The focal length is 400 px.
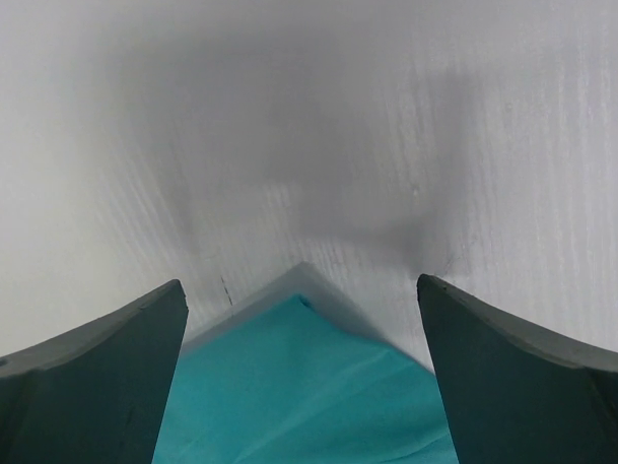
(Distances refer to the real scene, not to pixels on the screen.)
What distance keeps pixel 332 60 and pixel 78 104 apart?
9.7 cm

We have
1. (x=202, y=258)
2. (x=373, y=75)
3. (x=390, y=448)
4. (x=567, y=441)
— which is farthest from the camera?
(x=390, y=448)

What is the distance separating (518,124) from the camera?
0.134m

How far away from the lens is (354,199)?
15.2 cm

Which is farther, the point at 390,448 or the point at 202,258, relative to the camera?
the point at 390,448

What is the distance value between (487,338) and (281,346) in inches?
4.26

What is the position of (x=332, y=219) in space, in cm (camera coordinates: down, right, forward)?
(-0.5, 0.9, 15.6)

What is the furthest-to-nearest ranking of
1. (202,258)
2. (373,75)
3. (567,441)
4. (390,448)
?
(390,448)
(202,258)
(373,75)
(567,441)

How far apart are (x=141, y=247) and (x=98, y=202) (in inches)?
1.00

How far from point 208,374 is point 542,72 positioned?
18.7 centimetres

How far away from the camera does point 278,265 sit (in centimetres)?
16.7

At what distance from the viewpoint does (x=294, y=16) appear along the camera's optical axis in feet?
0.423

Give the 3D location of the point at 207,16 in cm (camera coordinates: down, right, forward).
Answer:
(-7.2, -3.4, 13.2)

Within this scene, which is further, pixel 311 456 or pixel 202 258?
pixel 311 456

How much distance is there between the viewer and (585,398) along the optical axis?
0.061 metres

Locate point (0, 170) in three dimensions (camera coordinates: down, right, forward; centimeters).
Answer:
(-2.6, -13.0, 16.5)

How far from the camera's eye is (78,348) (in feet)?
0.270

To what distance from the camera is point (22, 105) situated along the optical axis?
0.152 m

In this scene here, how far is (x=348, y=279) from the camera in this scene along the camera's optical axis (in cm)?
16.6

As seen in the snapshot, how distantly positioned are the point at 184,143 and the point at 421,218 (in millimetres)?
95

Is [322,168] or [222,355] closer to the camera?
[322,168]

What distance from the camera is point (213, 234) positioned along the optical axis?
6.50 inches

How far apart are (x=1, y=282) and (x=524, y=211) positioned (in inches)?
9.30
